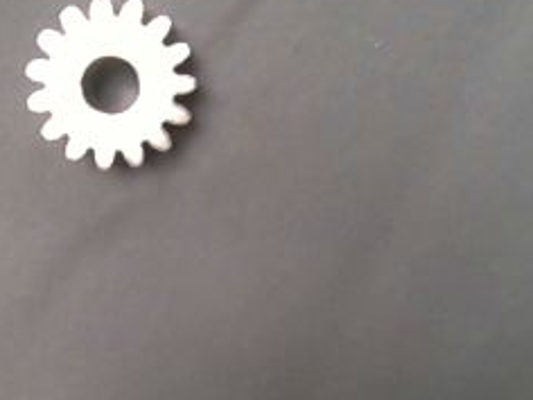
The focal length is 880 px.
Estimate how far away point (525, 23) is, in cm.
23.1
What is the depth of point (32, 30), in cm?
23.5
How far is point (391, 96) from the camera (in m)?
0.237
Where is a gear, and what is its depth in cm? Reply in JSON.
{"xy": [109, 35], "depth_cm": 21.3}
